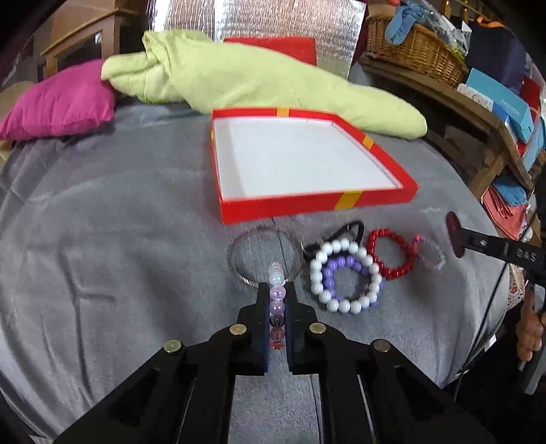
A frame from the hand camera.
Question: Find the distance between the spot at (300,167) and the camera. Measure in metres. No need to be exact.
Answer: 0.27

Question: distance from camera to the spot at (349,254)? Measure in metres. No need to be exact.
Answer: 0.19

Question: Depth estimate for the spot at (103,180), please. Measure in metres. No need to be exact.
Answer: 0.22

Question: Determine the distance from the spot at (237,229) to the spot at (120,210). Measure in metres. No need to be exact.
Answer: 0.14

